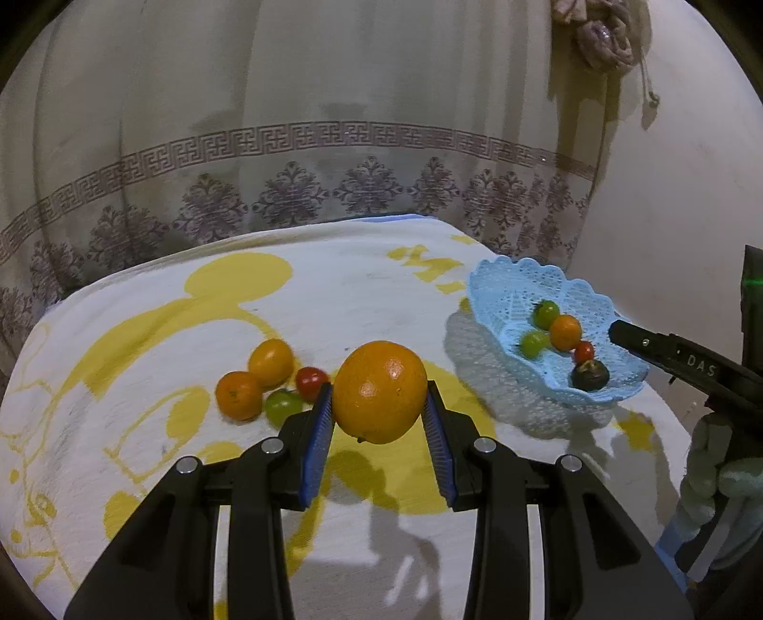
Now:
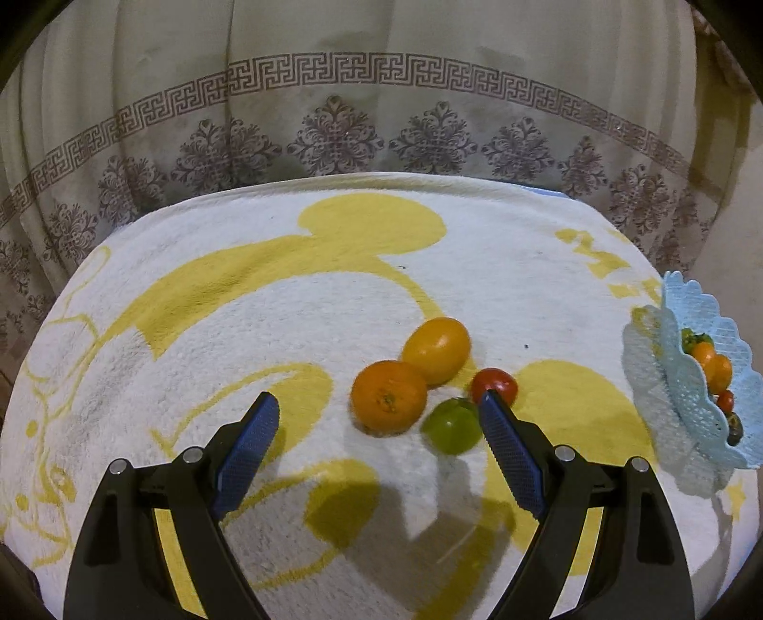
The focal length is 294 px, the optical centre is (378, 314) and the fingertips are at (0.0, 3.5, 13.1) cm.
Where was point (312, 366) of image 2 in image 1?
[198, 387]
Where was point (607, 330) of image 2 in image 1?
[430, 322]
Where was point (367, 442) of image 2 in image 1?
[233, 429]
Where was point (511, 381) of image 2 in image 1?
[323, 374]
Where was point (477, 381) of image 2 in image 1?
[298, 378]
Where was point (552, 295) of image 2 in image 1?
[378, 305]
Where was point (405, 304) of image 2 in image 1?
[257, 336]
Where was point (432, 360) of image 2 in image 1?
[266, 368]
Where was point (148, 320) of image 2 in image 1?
[90, 374]
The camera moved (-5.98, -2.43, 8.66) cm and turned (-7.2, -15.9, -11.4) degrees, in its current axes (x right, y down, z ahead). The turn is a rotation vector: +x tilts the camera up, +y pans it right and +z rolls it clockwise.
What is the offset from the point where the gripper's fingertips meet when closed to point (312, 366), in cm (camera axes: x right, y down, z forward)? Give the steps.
Match in image 1: (198, 387)
Lens distortion: too large to triangulate
Depth: about 17.7 cm
Right of the camera: about -4.1 cm
Down from the camera: about 3.3 cm
From the fingertips = (right, down, depth) - fingertips = (-4.1, 3.3, 17.7) - (0.0, 3.5, 13.1) = (-4.1, -0.2, 4.6) cm
Between the fingers? no
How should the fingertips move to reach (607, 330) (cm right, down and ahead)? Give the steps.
Match in image 1: (430, 322)
Lens distortion: too large to triangulate
Depth: about 19.6 cm
Right of the camera: about 19.7 cm
Down from the camera: about 1.4 cm
From the fingertips = (right, down, depth) - fingertips = (19.7, 1.4, 19.6) - (0.0, 3.5, 13.1) = (19.7, -2.1, 6.5) cm
Between the fingers? no
